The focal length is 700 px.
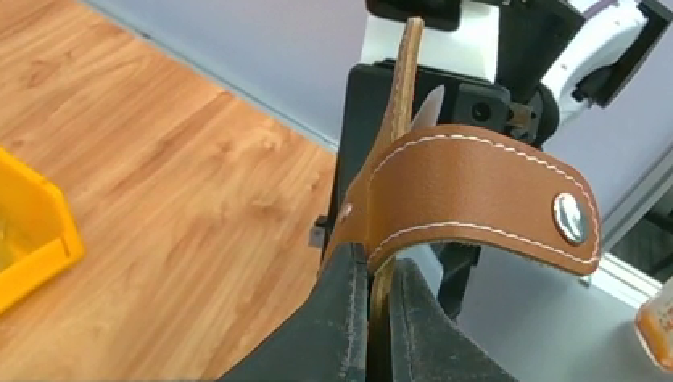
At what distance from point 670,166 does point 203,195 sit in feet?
1.926

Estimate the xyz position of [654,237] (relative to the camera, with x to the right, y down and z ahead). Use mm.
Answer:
(1282, 188, 2715)

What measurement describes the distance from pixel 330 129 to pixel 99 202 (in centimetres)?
39.1

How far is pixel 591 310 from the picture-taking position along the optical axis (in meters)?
0.933

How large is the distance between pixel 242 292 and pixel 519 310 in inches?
14.35

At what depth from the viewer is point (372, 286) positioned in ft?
0.398

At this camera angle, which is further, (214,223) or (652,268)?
(652,268)

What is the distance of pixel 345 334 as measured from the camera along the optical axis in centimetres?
9.7

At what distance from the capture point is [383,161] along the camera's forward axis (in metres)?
0.122

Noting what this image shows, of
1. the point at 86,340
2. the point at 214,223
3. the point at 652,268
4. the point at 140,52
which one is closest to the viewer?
the point at 86,340

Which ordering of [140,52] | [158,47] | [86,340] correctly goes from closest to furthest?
[86,340] < [140,52] < [158,47]

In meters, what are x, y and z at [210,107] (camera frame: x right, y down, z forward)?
(-0.162, -0.109, 0.914)

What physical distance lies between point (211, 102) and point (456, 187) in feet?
2.758

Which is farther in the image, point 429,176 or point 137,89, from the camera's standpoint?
point 137,89

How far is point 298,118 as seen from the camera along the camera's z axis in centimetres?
104.2

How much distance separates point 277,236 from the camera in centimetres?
80.5

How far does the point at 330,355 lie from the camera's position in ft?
0.292

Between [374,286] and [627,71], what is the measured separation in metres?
0.508

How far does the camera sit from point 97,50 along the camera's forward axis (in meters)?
0.907

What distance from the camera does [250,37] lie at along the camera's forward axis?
3.267ft

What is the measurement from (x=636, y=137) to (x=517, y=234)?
847mm

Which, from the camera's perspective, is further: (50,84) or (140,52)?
(140,52)

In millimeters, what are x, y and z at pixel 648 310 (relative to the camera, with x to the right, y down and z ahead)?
(422, 161, 915)
